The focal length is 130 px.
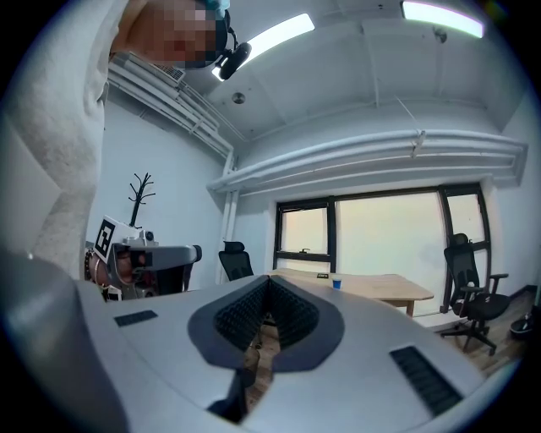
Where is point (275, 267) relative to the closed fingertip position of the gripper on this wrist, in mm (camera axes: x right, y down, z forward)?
(112, 870, 1879)

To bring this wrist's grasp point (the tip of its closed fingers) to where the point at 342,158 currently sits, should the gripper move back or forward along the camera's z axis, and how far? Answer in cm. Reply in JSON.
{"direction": "forward", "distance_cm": 110.5}

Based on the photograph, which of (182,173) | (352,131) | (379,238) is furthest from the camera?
(182,173)

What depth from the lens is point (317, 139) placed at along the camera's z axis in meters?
1.73

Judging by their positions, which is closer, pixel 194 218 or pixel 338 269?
pixel 338 269

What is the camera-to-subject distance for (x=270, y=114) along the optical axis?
2.01 meters

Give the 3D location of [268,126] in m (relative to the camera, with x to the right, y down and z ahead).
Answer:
(-0.006, -1.705, 2.279)

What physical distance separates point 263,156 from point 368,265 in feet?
7.93

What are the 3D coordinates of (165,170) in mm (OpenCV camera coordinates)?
(-1618, -642, 1620)

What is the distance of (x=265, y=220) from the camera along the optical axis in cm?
197.8

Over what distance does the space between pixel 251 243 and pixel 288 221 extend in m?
0.72

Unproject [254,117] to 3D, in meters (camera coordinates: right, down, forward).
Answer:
(-0.263, -1.792, 2.091)

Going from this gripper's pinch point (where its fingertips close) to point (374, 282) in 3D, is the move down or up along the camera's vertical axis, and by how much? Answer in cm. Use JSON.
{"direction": "down", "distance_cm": 53.7}

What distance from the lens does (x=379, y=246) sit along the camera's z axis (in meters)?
1.29

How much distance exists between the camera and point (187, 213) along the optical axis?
1.92m

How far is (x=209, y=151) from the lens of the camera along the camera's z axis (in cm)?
233.5

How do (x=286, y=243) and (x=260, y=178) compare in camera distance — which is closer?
(x=260, y=178)

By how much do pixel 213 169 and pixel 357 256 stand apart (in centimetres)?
289.6

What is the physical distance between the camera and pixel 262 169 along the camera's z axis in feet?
5.25

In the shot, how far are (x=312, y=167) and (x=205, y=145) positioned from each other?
2.13 metres

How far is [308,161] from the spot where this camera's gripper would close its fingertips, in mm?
1531

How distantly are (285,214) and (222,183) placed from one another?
119.7 centimetres

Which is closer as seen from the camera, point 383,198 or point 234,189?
point 383,198

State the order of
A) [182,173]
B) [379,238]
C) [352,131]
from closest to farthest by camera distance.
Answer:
[379,238] → [352,131] → [182,173]

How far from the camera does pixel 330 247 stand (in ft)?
5.17

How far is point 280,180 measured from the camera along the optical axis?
1941 millimetres

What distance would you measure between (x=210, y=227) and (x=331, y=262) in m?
2.12
